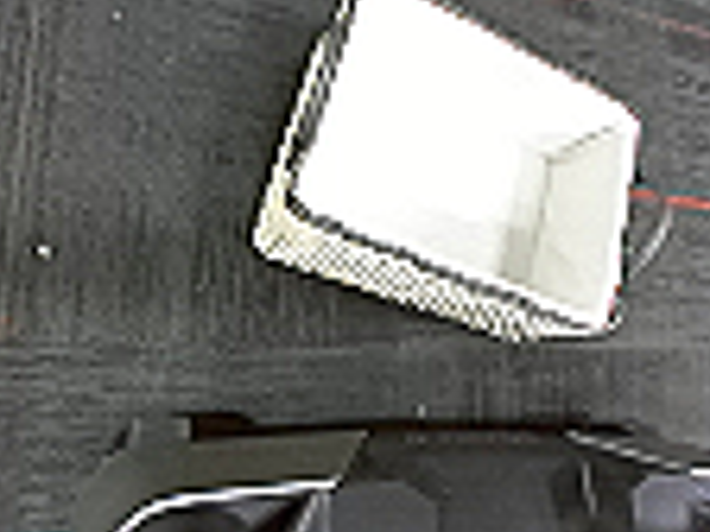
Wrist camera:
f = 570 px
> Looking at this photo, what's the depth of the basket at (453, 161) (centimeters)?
75.8 centimeters
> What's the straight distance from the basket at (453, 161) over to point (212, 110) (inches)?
12.2 inches
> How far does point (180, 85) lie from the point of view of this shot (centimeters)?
67.0 centimeters
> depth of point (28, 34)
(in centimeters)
62.3 centimeters
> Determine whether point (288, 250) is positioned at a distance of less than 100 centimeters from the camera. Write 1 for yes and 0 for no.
1
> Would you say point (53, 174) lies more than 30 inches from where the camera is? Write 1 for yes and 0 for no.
0
